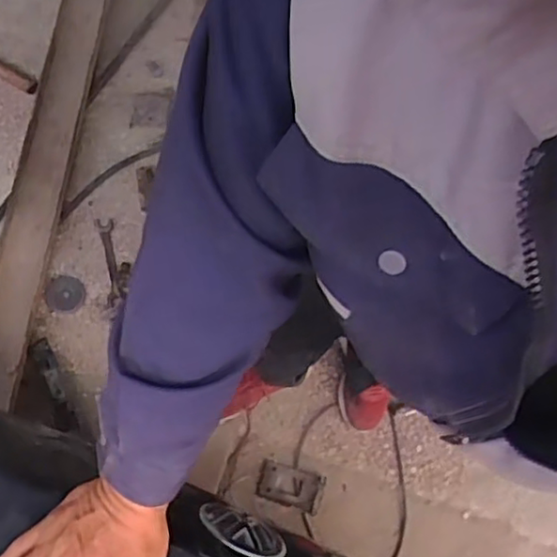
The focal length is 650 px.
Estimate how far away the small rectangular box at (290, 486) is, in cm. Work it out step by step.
Endpoints: (258, 475), (320, 495)
Real span ≈ 14.5 cm
Span in the image = sqrt((320 - 258)^2 + (495 - 475)^2) = 65 px
Depth = focal length * real span / span in the image = 650 * 14.5 / 65 = 145.0 cm
